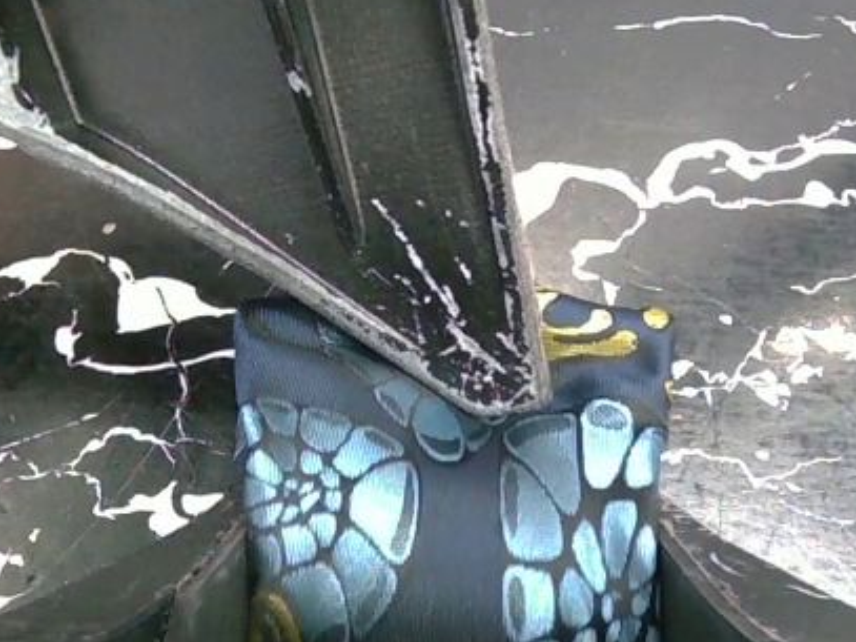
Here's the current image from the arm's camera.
**How long is a straight line from the fingertips to the teal-print fabric at (459, 605)? I need it in cm.**
4.2

